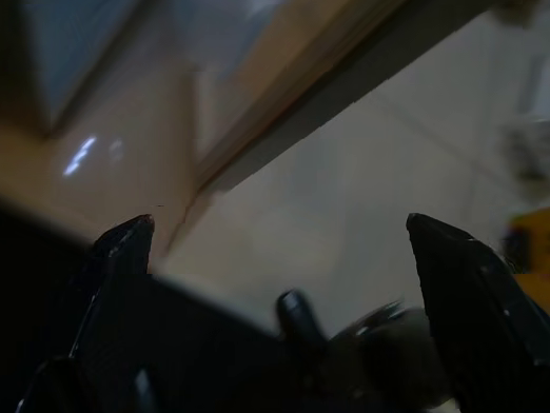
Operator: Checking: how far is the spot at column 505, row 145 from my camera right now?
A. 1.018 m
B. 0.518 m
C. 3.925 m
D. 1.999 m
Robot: A. 1.018 m
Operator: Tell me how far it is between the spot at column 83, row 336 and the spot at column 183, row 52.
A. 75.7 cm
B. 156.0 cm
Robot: A. 75.7 cm
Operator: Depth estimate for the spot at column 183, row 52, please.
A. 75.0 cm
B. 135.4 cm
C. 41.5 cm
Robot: A. 75.0 cm
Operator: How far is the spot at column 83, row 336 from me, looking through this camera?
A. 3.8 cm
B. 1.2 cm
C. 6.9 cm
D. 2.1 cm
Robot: C. 6.9 cm
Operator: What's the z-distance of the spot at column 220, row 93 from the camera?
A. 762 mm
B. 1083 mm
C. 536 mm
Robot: A. 762 mm
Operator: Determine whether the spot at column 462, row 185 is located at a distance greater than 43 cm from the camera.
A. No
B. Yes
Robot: B. Yes
